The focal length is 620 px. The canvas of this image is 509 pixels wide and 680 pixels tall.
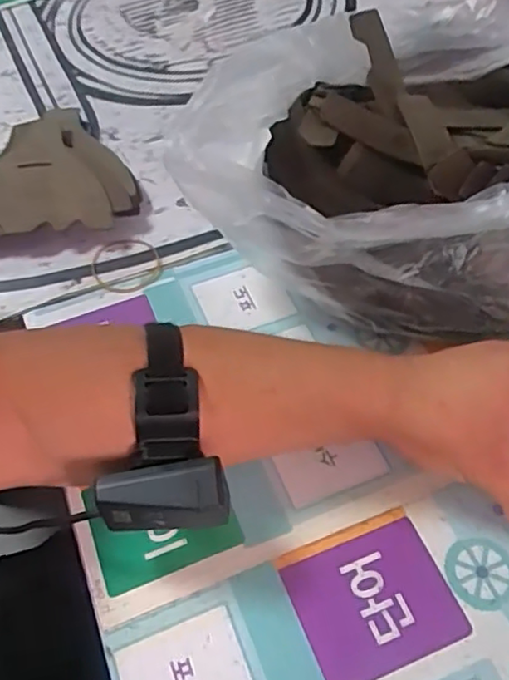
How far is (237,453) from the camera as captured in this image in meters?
0.371

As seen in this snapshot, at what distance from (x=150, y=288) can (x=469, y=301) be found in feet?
0.799

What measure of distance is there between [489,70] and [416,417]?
0.347 m

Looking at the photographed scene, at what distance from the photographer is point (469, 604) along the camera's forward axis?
0.351 m

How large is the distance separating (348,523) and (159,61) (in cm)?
56.4

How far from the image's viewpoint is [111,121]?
65.8cm

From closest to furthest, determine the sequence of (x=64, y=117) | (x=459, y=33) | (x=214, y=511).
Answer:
(x=214, y=511)
(x=459, y=33)
(x=64, y=117)

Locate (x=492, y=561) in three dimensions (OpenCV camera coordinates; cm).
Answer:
(14.0, 13.1, 36.4)

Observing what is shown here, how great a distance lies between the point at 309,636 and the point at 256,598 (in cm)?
3.6

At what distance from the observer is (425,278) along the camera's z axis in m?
0.410

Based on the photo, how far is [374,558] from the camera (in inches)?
14.45

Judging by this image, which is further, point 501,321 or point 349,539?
point 501,321

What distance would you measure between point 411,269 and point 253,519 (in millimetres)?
191

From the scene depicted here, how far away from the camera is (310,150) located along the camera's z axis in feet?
1.549

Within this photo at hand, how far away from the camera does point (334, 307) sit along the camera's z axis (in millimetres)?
437

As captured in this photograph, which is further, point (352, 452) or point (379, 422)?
point (352, 452)

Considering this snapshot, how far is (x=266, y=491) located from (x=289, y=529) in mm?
28

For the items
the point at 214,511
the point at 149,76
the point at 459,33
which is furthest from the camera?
the point at 149,76

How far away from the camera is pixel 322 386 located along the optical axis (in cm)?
35.2

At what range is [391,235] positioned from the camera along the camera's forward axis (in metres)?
0.402

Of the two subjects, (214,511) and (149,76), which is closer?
(214,511)

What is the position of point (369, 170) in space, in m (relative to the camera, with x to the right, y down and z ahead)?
(0.090, -0.132, 0.494)

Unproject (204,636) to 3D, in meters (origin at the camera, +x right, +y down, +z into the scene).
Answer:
(-0.028, 0.167, 0.344)
